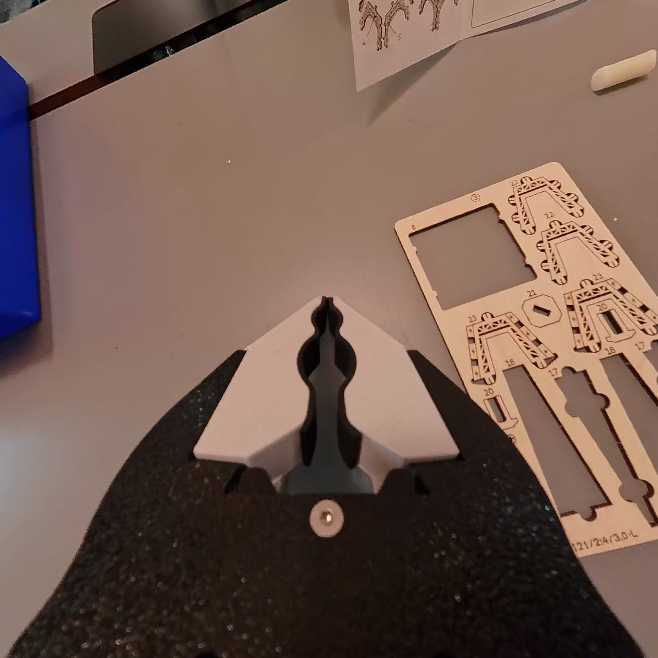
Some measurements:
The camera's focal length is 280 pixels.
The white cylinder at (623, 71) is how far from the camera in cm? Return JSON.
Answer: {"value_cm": 14.5}
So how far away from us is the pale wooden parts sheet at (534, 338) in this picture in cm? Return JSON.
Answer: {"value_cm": 12.8}
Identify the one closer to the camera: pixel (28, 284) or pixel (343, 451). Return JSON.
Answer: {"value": "pixel (343, 451)"}
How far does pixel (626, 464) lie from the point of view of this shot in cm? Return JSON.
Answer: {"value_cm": 11.2}
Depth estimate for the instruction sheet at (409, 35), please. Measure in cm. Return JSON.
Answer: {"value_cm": 16.0}
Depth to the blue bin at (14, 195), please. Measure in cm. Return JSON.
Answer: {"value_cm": 20.5}
